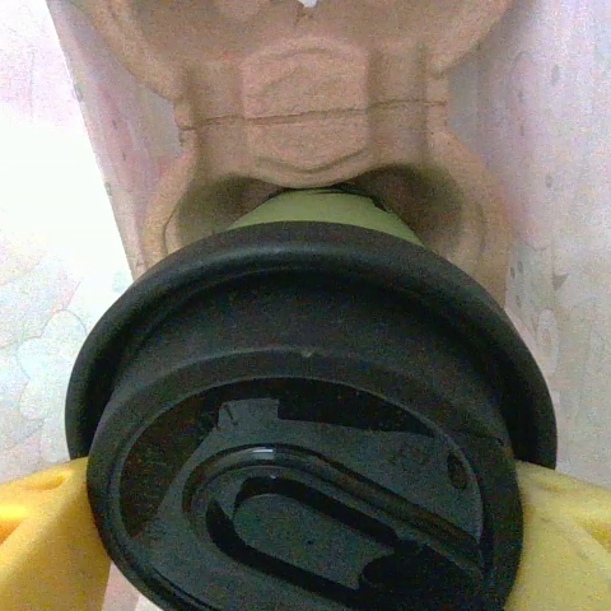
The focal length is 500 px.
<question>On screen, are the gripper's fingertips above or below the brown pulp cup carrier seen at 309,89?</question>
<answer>below</answer>
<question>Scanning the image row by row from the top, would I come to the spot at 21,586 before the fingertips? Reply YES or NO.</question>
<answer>NO</answer>
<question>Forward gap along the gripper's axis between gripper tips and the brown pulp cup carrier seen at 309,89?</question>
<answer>0.071 meters</answer>
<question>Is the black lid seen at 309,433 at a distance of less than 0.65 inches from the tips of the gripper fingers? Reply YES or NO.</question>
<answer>NO</answer>
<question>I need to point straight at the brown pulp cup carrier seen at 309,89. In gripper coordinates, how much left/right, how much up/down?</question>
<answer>right 0.002 meters, up 0.064 meters</answer>
